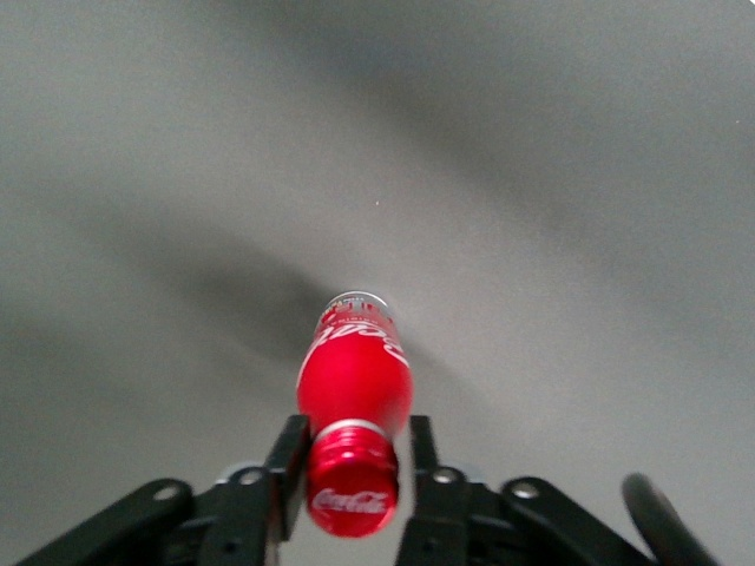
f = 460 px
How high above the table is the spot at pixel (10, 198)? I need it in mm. It's 0 mm up.
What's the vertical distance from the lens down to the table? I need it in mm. The camera is at 285 mm.
